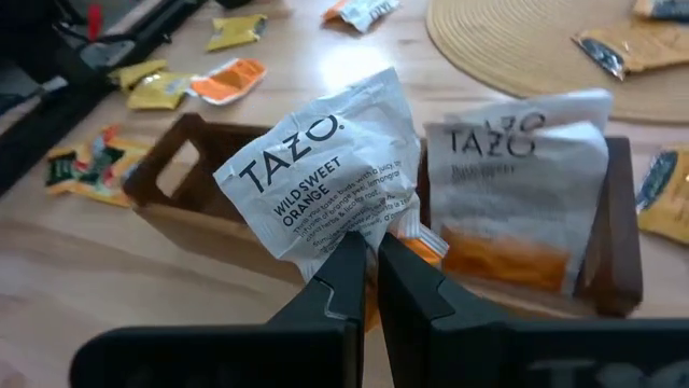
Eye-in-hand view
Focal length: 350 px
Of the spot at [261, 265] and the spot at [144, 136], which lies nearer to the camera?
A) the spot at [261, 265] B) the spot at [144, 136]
A
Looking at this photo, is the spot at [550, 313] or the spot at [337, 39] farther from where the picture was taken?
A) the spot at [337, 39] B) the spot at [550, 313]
A
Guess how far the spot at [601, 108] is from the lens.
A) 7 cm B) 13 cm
B
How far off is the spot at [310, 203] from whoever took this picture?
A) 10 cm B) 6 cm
A
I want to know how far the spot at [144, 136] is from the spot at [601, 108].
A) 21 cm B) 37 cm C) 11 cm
B
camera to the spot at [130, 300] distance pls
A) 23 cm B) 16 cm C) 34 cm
A
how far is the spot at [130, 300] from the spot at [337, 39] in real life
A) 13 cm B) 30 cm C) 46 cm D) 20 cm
B
